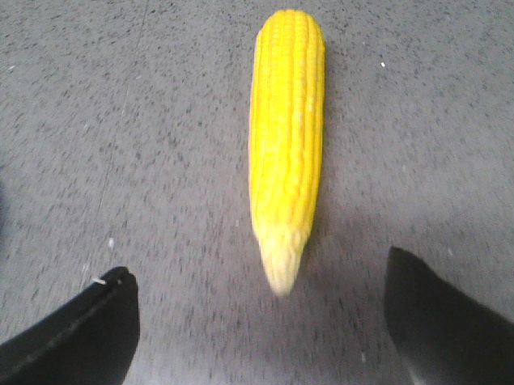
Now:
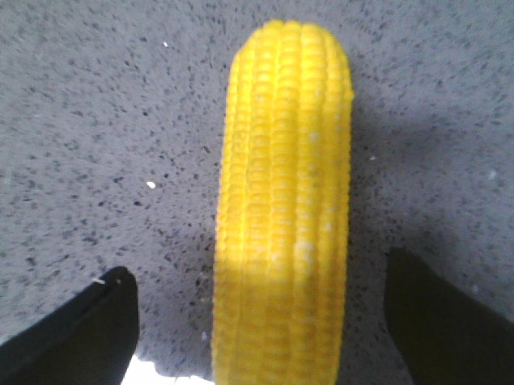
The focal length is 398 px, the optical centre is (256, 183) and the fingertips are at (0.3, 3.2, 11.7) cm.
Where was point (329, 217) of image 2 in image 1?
[310, 103]
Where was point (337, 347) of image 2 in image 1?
[316, 171]
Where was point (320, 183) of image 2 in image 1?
[305, 85]
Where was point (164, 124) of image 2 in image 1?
[215, 81]
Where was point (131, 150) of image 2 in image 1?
[195, 95]
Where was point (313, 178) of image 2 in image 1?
[302, 82]
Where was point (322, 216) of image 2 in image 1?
[307, 102]
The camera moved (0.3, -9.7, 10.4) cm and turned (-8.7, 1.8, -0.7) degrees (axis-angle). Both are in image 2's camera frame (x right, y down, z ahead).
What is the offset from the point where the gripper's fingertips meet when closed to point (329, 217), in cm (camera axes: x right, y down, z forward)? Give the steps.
In image 1: (310, 103)
Lens distortion: small
Without the rotation = (310, 103) rotated by (8.7, -1.8, 0.7) degrees = (301, 39)
Disparity in y = 39 - 217 = -178 px
Pixels from centre = 39 - 183 = -144 px
Depth = (focal length · move down - pixels from centre · move ahead) / disparity = (398 · (-9.7) - (-144) · 10.4) / (-178) = (-3860.6 - (-1497.6)) / (-178) = -2363 / (-178) = 13.3 cm
Right of the camera = (x - centre x) · depth / focal length = (329 - 256) · 13.3 / 398 = 2.4 cm
Down from the camera = (y - centre y) · depth / focal length = (217 - 183) · 13.3 / 398 = 1.1 cm
Offset = (right, down, depth) - fingertips = (2.4, 1.1, 13.3) - (0.3, 3.2, 11.7) = (2.1, -2.1, 1.6) cm
If I closed now, would that point be between the fingertips? no
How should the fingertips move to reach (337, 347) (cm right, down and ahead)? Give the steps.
In image 1: (316, 171)
Lens distortion: small
Without the rotation = (316, 171) rotated by (8.7, -1.8, 0.7) degrees = (305, 111)
Disparity in y = 111 - 347 = -236 px
Pixels from centre = 111 - 183 = -72 px
Depth = (focal length · move down - pixels from centre · move ahead) / disparity = (398 · (-9.7) - (-72) · 10.4) / (-236) = (-3860.6 - (-748.8)) / (-236) = -3111.8 / (-236) = 13.2 cm
Right of the camera = (x - centre x) · depth / focal length = (337 - 256) · 13.2 / 398 = 2.7 cm
Down from the camera = (y - centre y) · depth / focal length = (347 - 183) · 13.2 / 398 = 5.4 cm
Offset = (right, down, depth) - fingertips = (2.7, 5.4, 13.2) - (0.3, 3.2, 11.7) = (2.4, 2.2, 1.5) cm
If I closed now, would that point be between the fingertips? no
